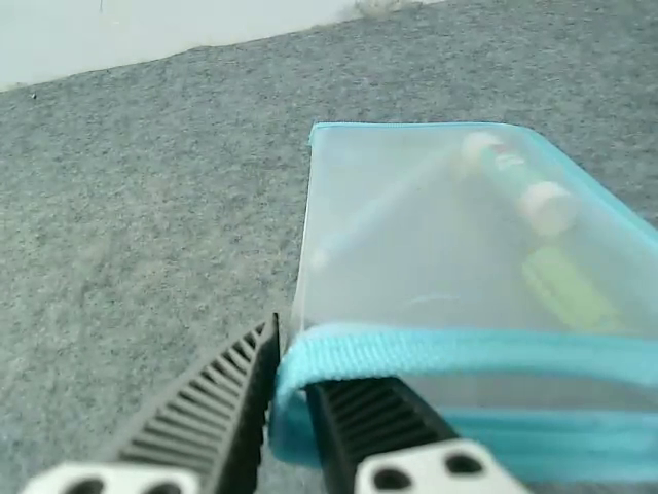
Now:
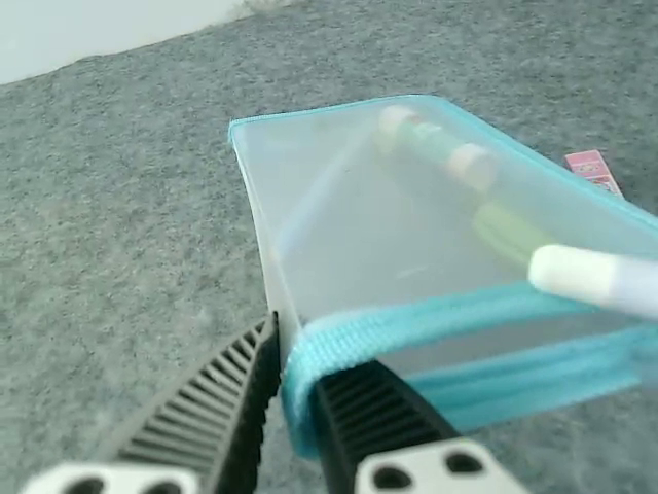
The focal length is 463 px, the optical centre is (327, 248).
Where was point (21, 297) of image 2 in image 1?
[124, 266]
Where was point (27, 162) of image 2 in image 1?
[138, 140]
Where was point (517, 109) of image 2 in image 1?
[639, 136]
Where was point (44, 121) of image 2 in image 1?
[156, 104]
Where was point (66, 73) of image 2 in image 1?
[178, 60]
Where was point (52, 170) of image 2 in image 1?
[161, 150]
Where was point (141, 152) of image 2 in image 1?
[244, 142]
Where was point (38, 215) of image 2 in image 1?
[145, 191]
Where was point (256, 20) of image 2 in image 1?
[363, 23]
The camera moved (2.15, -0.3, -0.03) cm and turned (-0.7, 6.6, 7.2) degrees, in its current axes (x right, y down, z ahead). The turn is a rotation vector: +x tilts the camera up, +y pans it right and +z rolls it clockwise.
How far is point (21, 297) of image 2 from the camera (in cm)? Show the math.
Same point in image 1: (124, 266)
Lens distortion: small
With the camera's turn undone = (124, 266) rotated by (0.7, -6.6, -7.2) degrees = (61, 292)
Parallax in x = 61 - 21 = 40 px
Pixels from centre = 61 - 327 = -266 px
Depth = (focal length × move right - pixels from centre × move ahead) / parallax = (463 × 2.15 - (-266) × (-0.03)) / 40 = (995.45 - 7.98) / 40 = 987.47 / 40 = 24.7 cm
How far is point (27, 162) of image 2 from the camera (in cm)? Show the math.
Same point in image 1: (138, 140)
Lens distortion: small
With the camera's turn undone = (138, 140) rotated by (0.7, -6.6, -7.2) degrees = (58, 157)
Parallax in x = 58 - 27 = 31 px
Pixels from centre = 58 - 327 = -269 px
Depth = (focal length × move right - pixels from centre × move ahead) / parallax = (463 × 2.15 - (-269) × (-0.03)) / 31 = (995.45 - 8.07) / 31 = 987.38 / 31 = 31.9 cm
